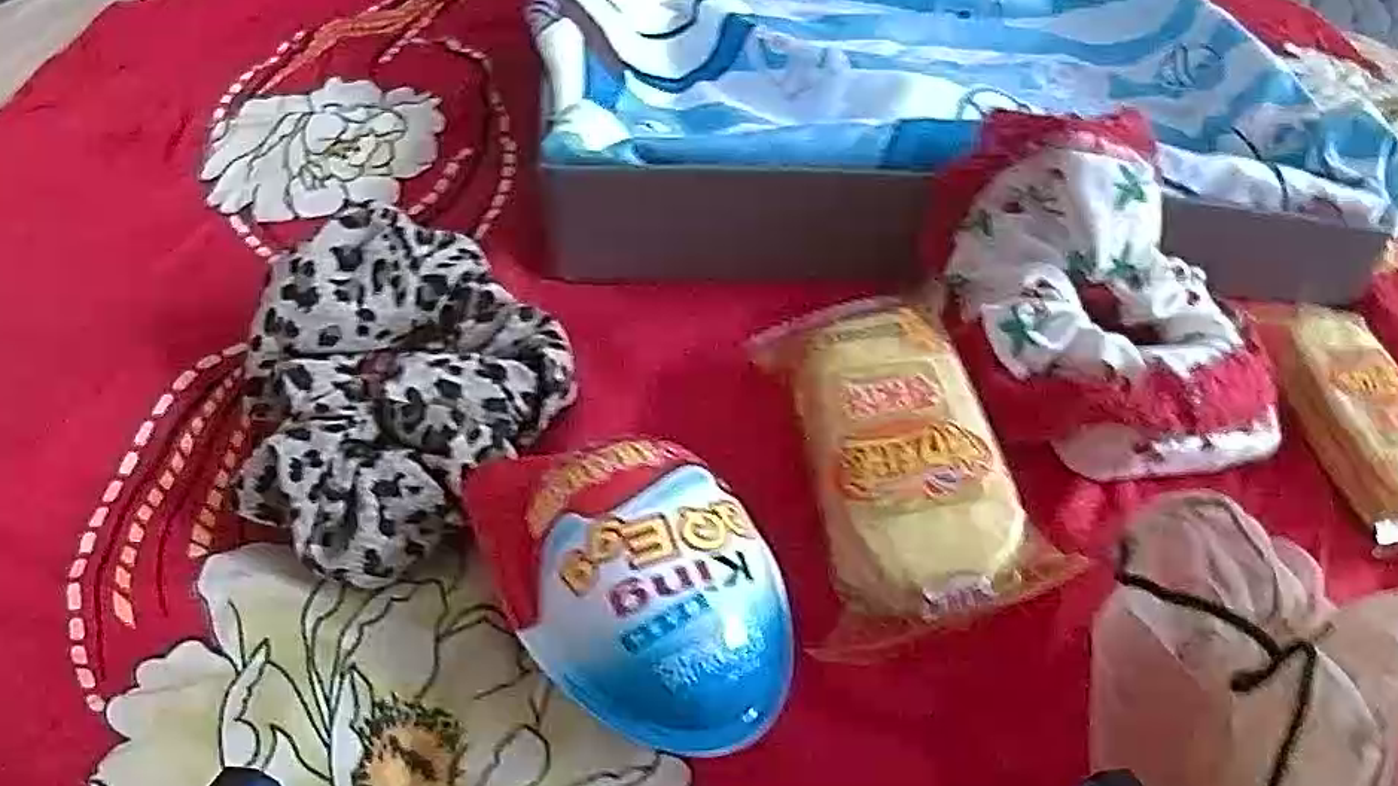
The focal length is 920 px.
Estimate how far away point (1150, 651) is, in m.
0.143
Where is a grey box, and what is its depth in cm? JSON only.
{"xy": [700, 221], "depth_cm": 24.8}
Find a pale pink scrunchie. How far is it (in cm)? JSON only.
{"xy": [1279, 709], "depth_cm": 12.4}
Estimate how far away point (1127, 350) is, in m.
0.202
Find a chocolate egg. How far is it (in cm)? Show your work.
Location: (655, 600)
Endpoints: (583, 449), (715, 759)
Apparent size = √((715 − 583)² + (759 − 449)²) = 337 px
Real size ≈ 6.1 cm
Depth = focal length × real size / apparent size = 920 × 6.1 / 337 = 16.7 cm
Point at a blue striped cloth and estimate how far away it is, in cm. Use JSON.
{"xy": [849, 11], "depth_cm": 37.6}
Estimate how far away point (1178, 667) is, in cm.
13.8
